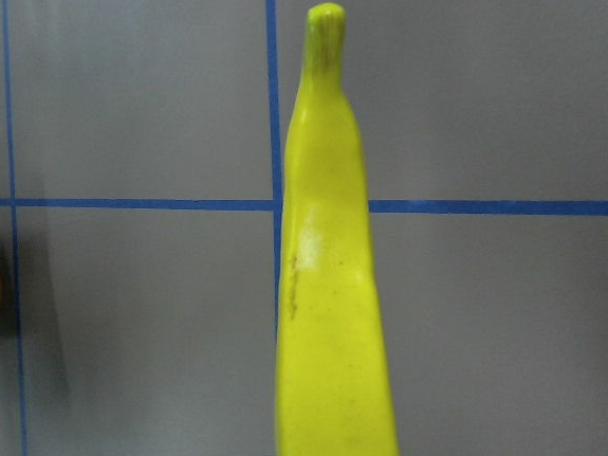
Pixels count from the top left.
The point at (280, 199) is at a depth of 44 cm.
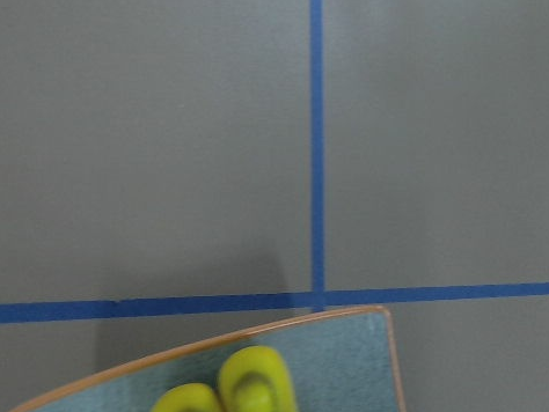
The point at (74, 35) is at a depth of 31 cm.
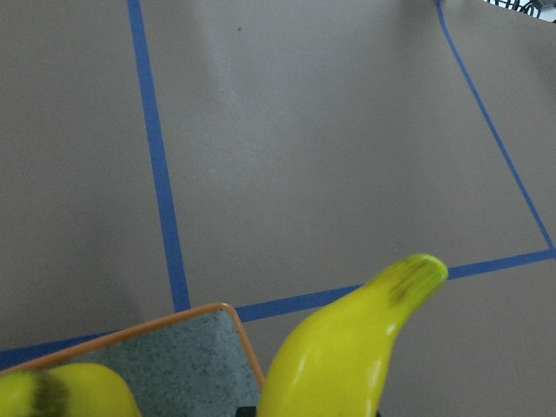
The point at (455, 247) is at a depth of 37 cm.
